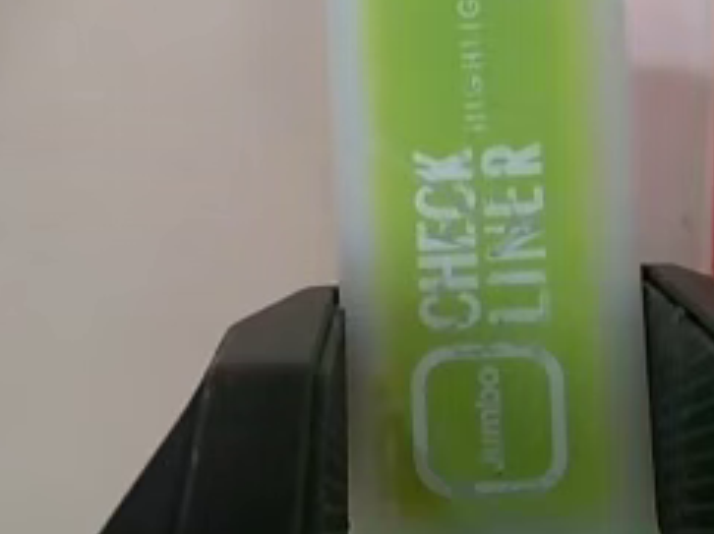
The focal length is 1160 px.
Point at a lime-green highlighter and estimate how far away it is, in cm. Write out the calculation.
Position in the image: (464, 116)
Opposite edges: (348, 316), (640, 310)
Span in the image = sqrt((640 - 348)**2 + (316 - 310)**2) = 292 px
Actual span ~ 2.3 cm
Depth = focal length * actual span / span in the image = 1160 * 2.3 / 292 = 9.1 cm
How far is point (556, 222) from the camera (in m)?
0.091
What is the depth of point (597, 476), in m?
0.088
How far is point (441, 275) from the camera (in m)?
0.090
